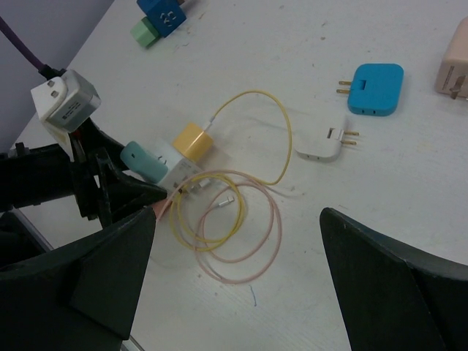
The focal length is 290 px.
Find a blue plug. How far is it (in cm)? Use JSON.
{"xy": [374, 91], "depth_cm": 34.2}
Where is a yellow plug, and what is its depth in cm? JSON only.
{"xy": [192, 142], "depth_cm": 37.6}
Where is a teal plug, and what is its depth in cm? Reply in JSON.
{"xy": [139, 160], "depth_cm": 34.0}
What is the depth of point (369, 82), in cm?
34.7
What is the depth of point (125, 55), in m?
0.598
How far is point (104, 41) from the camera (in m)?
0.650
